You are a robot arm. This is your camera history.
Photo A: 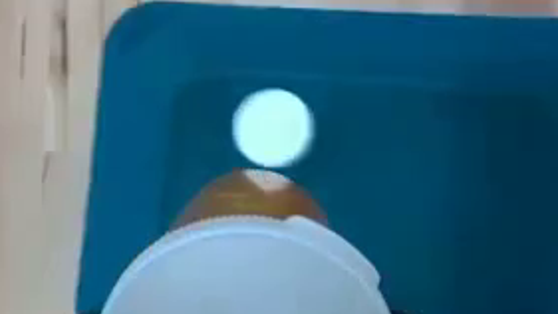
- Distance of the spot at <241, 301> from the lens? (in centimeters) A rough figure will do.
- Approx. 9 cm
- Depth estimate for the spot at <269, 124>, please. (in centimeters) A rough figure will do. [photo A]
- Approx. 22 cm
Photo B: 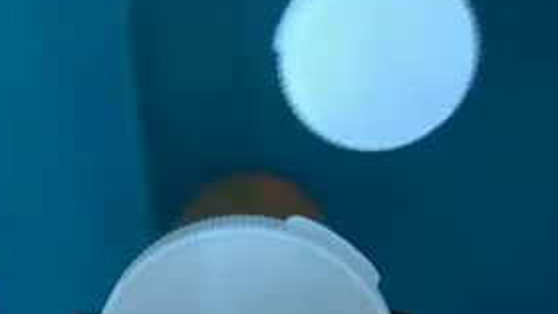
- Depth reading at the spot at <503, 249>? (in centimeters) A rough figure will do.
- Approx. 16 cm
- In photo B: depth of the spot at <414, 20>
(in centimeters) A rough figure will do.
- Approx. 9 cm
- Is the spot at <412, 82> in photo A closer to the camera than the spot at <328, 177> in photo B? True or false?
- False
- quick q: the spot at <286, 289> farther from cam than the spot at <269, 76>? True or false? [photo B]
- False
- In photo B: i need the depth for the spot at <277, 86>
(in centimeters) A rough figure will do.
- Approx. 16 cm
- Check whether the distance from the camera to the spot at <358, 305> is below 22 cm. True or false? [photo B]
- True
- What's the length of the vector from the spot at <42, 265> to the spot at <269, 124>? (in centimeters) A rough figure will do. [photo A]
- Approx. 14 cm
